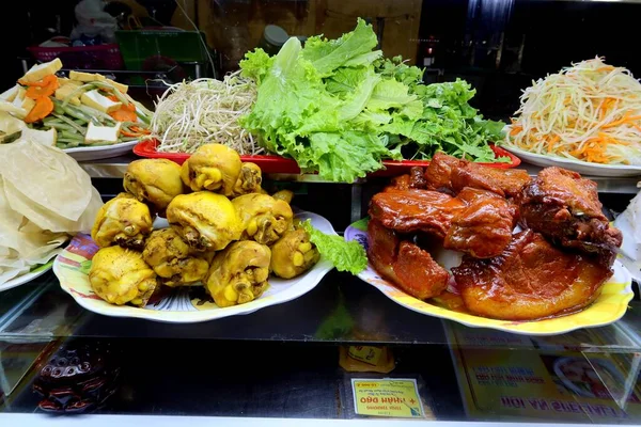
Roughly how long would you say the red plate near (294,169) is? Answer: 43.8 cm.
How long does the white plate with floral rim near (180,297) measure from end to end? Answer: 24.6 cm.
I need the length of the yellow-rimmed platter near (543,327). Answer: 23.9 cm.
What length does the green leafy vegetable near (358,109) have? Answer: 32.1 cm.
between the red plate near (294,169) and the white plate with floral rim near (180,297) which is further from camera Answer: The red plate.
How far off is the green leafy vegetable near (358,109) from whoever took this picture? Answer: 65.0 cm.
